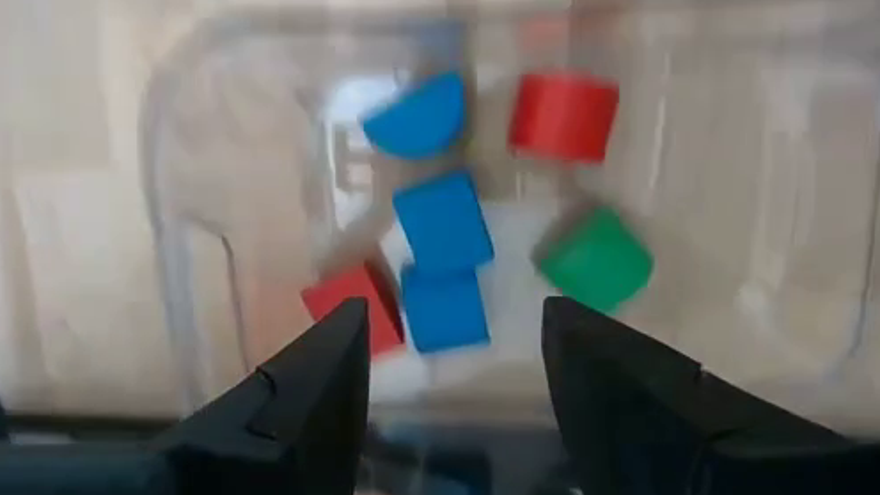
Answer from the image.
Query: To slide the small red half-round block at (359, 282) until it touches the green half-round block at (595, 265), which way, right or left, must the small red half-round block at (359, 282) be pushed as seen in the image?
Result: Right
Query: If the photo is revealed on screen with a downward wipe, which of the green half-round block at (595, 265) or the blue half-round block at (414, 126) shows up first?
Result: The blue half-round block
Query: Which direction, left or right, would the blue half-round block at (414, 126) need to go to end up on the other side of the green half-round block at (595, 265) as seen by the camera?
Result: Right
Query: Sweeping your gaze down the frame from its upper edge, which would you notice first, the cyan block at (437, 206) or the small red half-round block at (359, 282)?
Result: The cyan block
